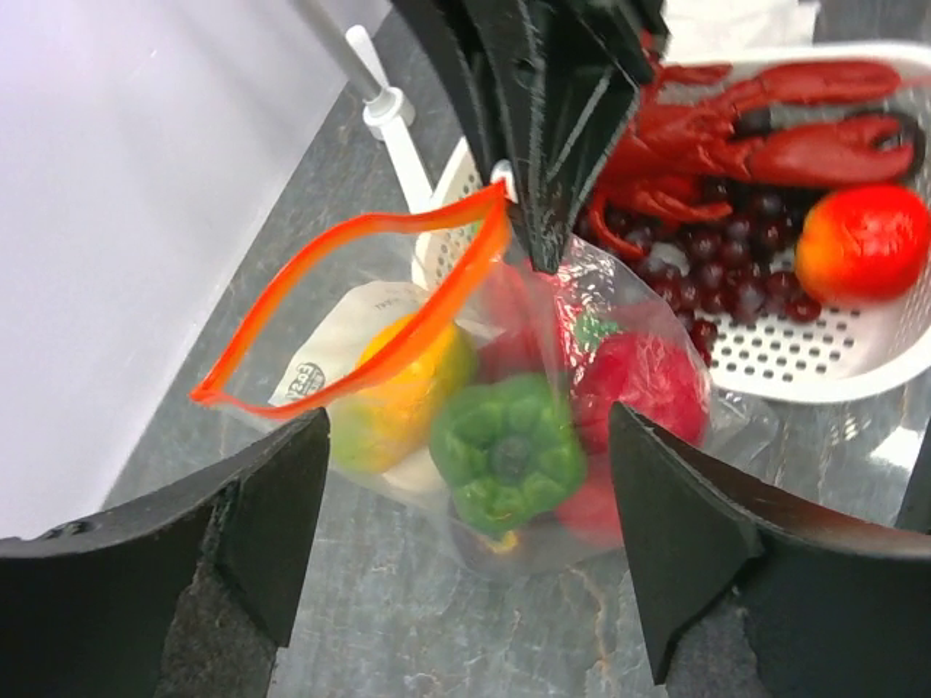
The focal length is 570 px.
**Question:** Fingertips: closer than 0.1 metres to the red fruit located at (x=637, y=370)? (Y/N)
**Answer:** N.

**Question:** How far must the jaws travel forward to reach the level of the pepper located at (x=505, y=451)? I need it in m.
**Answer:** 0.054 metres.

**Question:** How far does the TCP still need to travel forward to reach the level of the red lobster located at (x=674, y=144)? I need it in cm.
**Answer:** 25.6 centimetres.

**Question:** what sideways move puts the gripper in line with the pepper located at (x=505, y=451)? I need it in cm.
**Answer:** 1.7 centimetres right.

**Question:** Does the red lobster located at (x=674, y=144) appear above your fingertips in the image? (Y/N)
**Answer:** Y.

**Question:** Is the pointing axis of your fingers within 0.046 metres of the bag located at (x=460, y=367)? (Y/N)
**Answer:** N.

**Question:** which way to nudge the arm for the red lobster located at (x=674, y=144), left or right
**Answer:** Right.

